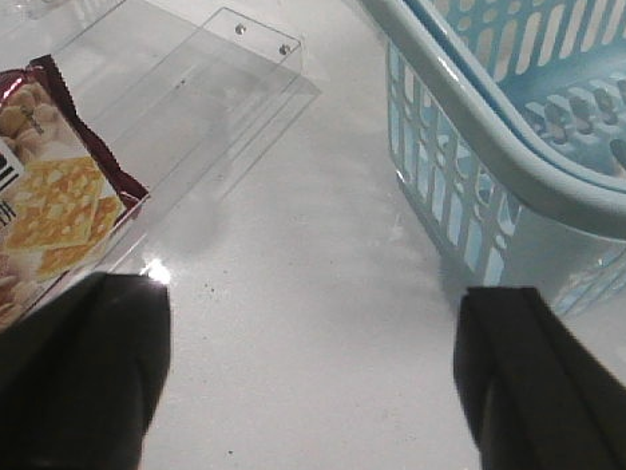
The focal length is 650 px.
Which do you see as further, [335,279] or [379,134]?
[379,134]

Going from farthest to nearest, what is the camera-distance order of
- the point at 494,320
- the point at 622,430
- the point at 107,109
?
the point at 107,109 > the point at 494,320 > the point at 622,430

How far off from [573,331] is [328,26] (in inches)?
12.38

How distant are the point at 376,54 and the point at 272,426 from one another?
30.6 cm

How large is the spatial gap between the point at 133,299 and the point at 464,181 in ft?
0.842

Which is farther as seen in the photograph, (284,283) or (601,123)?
(601,123)

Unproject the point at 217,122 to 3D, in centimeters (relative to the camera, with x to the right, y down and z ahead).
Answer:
(-7.3, -8.6, 49.6)

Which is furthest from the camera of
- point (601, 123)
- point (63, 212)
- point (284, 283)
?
point (601, 123)

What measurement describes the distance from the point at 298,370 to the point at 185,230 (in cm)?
12.4

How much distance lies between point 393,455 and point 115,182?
0.232 metres

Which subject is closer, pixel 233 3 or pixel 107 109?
pixel 107 109

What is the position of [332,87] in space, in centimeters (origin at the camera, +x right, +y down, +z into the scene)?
(1.5, -11.7, 51.2)

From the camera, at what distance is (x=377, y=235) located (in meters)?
0.439

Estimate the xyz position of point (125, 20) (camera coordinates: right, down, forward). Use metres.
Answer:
(-0.164, -0.186, 0.561)

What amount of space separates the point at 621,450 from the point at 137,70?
0.511 meters

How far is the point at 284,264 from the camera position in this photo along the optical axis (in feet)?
1.410

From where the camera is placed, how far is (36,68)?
0.357m

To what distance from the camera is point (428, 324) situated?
405mm

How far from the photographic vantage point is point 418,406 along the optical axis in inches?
14.95

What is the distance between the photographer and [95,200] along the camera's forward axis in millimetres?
403

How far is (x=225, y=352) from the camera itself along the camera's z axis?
399 millimetres

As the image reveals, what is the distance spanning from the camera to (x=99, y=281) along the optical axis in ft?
0.351

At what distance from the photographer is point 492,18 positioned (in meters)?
0.417
